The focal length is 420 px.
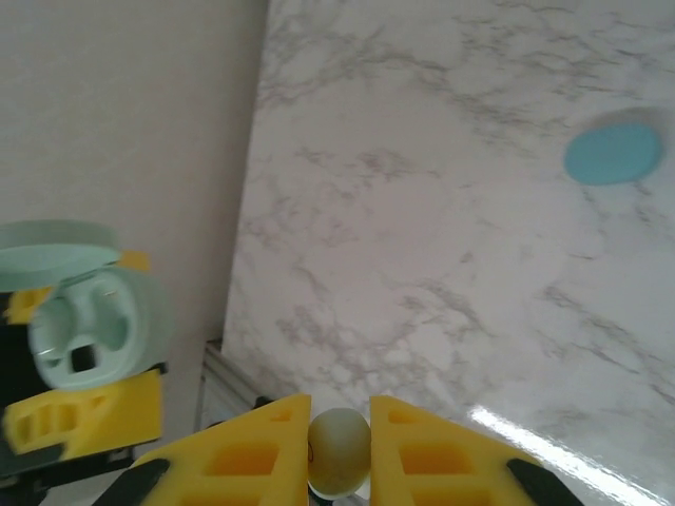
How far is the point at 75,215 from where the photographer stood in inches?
24.74

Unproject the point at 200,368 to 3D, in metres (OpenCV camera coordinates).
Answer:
(-0.272, 0.224, 0.826)

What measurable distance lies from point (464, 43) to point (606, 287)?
0.272m

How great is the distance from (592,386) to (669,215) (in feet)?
0.451

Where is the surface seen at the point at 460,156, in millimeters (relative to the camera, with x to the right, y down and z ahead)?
(123, -100, 417)

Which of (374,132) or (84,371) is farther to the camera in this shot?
(374,132)

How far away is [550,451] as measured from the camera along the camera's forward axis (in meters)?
0.340

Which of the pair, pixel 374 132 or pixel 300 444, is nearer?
pixel 300 444

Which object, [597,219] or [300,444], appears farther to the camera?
[597,219]

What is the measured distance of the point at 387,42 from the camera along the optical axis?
0.499 metres

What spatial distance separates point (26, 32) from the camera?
554 mm

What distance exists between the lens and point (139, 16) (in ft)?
2.102

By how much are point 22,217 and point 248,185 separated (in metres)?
0.333

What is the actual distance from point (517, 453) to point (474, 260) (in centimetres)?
35.1

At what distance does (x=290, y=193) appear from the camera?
63.4cm

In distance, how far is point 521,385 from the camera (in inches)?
14.16

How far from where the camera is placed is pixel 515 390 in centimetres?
36.4

